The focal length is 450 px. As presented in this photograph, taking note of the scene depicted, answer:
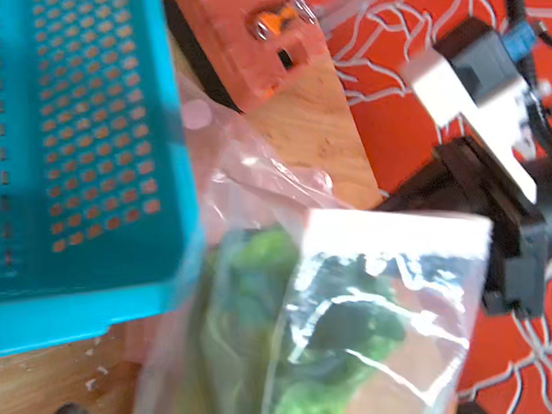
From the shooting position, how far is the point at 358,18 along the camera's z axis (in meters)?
0.866

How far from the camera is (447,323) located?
156 mm

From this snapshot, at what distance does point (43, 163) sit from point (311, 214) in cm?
21.9

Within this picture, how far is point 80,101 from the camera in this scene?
276mm

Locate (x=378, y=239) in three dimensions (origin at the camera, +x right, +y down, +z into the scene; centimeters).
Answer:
(3.2, 0.9, 14.1)

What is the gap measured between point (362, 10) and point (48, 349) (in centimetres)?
80.3

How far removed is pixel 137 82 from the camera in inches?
10.17

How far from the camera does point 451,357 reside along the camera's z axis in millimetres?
157

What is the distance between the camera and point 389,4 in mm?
832

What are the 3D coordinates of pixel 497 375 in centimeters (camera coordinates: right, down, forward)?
(37.0, 26.0, 77.8)

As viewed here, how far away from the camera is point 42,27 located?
299mm

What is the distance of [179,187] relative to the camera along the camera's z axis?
0.785 feet

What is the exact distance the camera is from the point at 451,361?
0.157m

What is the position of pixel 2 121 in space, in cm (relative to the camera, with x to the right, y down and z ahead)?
(-17.1, -5.1, 27.3)
